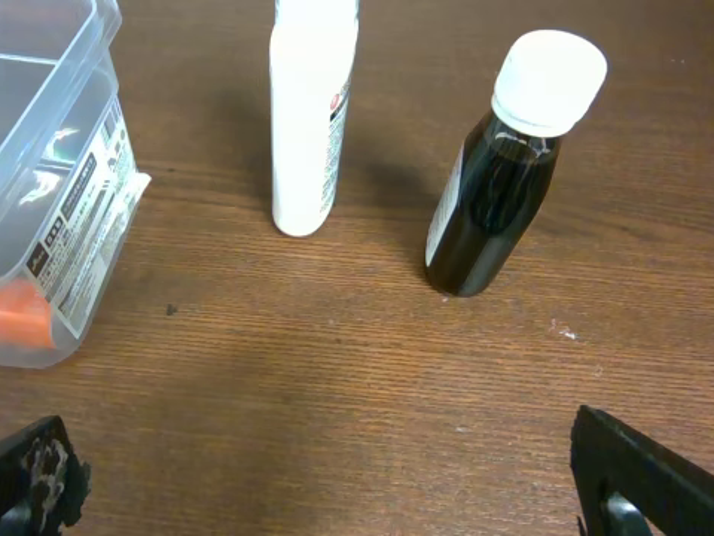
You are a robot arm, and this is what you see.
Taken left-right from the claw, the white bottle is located 0.3 centimetres to the right.
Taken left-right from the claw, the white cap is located 7.6 centimetres to the right.
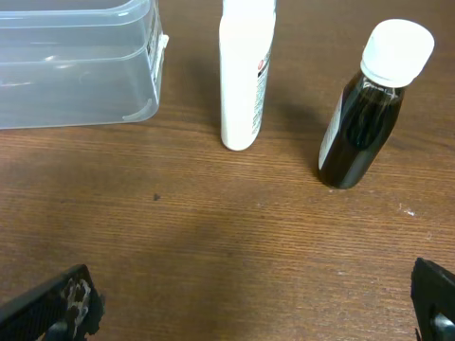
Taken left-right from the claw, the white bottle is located 0.4 centimetres to the right.
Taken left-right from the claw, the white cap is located 7.7 centimetres to the right.
